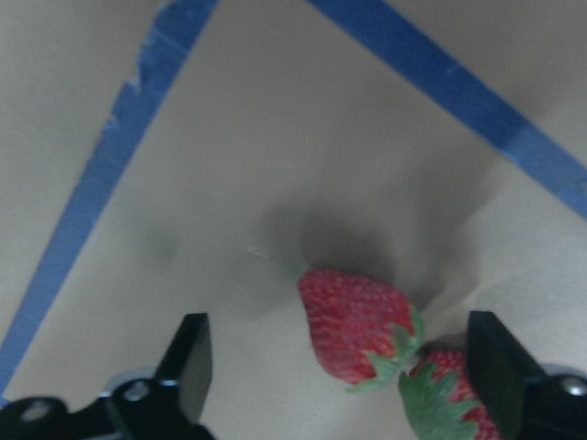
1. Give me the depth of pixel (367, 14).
Maybe 3.8 inches.
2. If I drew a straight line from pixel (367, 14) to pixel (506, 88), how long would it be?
It's about 1.4 inches.
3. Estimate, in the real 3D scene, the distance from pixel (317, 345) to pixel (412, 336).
Somewhere around 1.0 inches.
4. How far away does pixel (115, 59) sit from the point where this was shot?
Around 4.4 inches.
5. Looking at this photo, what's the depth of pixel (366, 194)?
The depth is 4.9 inches.
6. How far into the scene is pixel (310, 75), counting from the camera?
4.2 inches.
